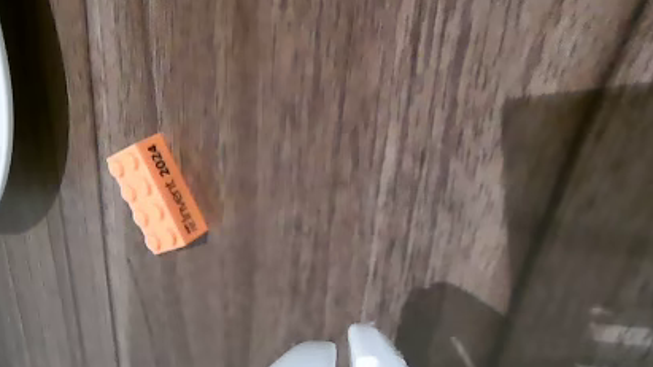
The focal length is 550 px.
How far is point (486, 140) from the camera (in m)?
0.11
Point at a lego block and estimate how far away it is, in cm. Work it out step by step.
Pixel: (169, 218)
Endpoints: (132, 145), (182, 246)
Size in pixels = √((182 − 132)² + (246 − 145)²) = 113 px
Real size ≈ 3.5 cm
Distance = focal length × real size ÷ size in pixels = 550 × 3.5 ÷ 113 = 17.0 cm
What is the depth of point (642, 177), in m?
0.10
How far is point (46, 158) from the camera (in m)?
0.22
